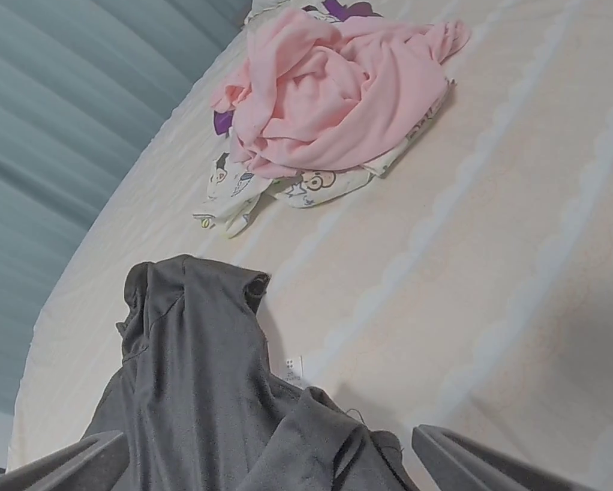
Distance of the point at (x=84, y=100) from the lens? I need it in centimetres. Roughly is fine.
About 113 cm

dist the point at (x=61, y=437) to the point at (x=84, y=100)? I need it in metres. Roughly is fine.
About 1.38 m

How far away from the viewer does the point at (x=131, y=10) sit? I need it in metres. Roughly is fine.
About 1.07 m

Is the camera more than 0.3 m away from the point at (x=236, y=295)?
No

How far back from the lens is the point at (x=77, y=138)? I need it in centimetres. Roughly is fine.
About 118 cm

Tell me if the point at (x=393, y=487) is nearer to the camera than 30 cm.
Yes

